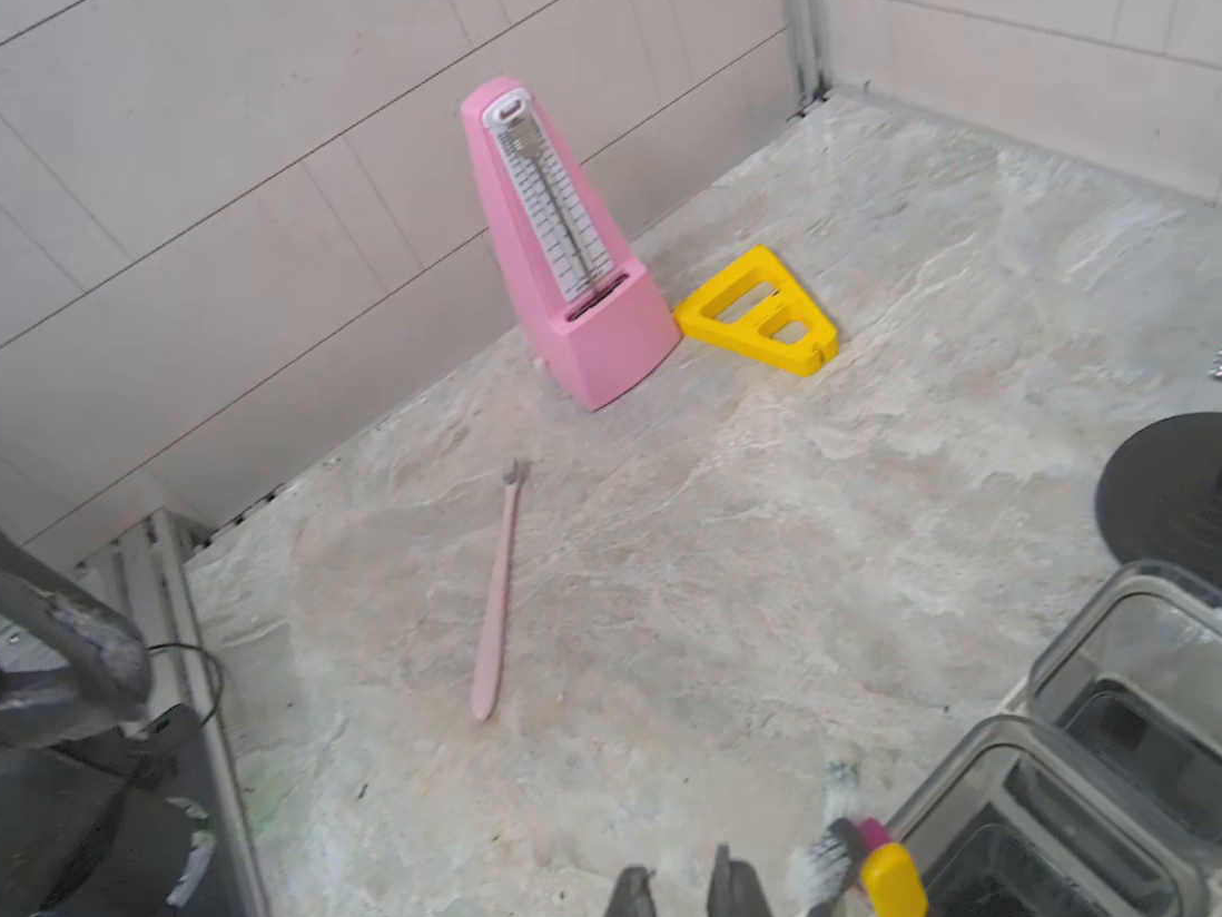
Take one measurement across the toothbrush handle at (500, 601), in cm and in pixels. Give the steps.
Real size ≈ 14.7 cm
Edges: (480, 722), (517, 502)
Size in pixels = √((517 − 480)² + (722 − 502)²) = 223 px
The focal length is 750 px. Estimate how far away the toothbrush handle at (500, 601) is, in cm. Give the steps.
Distance from the camera = focal length × real size / size in pixels = 750 × 14.7 / 223 = 49.4 cm
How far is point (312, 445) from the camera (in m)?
0.69
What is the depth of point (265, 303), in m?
0.62
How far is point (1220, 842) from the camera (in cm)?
23.5
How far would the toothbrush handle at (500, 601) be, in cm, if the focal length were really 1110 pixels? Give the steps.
Distance from the camera = focal length × real size / size in pixels = 1110 × 14.7 / 223 = 73.2 cm
